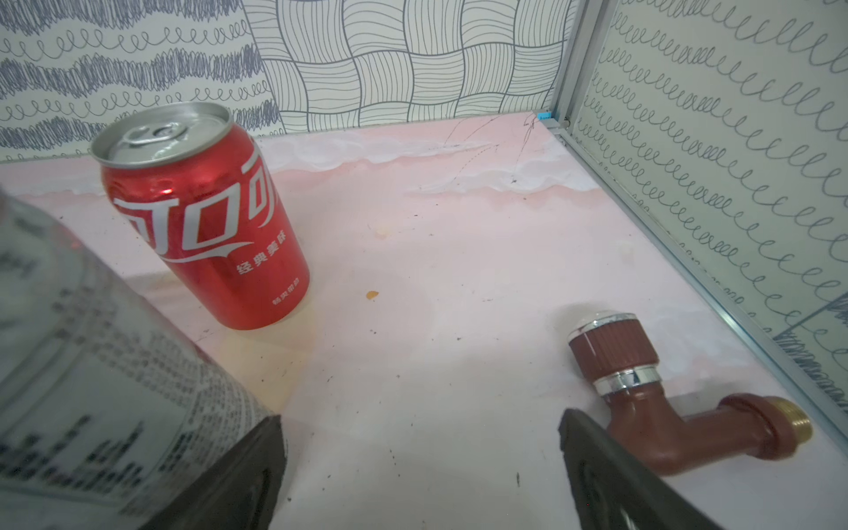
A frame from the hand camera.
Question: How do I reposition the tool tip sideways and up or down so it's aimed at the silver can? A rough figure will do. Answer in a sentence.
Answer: Centering the claw on the silver can means moving it 66 millimeters to the left and 31 millimeters up.

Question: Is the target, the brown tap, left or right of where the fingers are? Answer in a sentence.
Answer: Compared with the jaws, the brown tap is off to the right.

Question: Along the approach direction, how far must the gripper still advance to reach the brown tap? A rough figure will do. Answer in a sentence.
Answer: The forward distance from the fingertips along the gripper's axis to the brown tap is 30 millimeters.

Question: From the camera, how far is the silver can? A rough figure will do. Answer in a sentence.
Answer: From the lens, the silver can is about 65 millimeters away.

